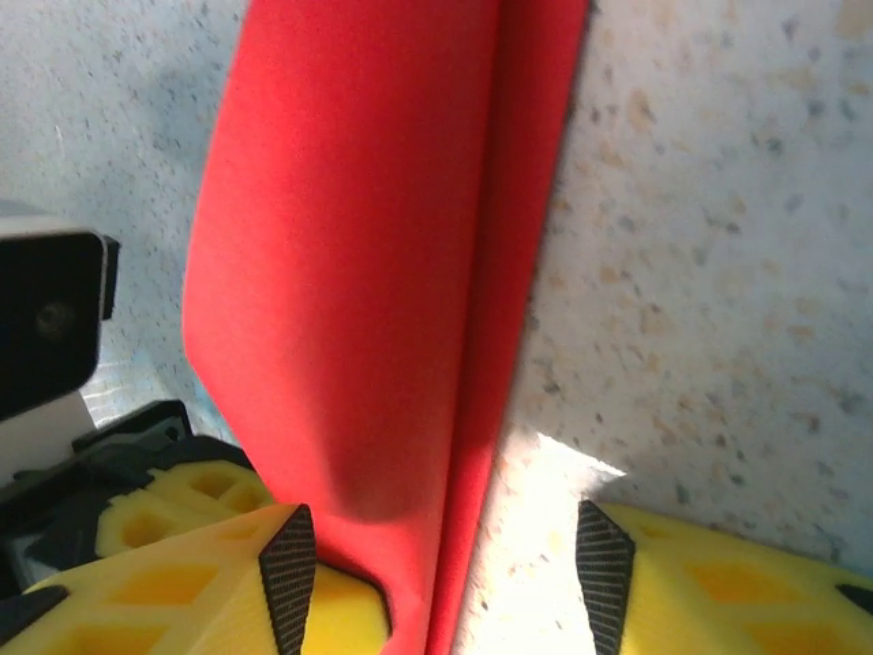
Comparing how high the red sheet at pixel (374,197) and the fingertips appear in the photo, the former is higher.
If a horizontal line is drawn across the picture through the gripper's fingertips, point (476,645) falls below it.
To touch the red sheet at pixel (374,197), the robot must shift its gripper 0.4 inches left, 2.2 inches up and 0.3 inches forward.
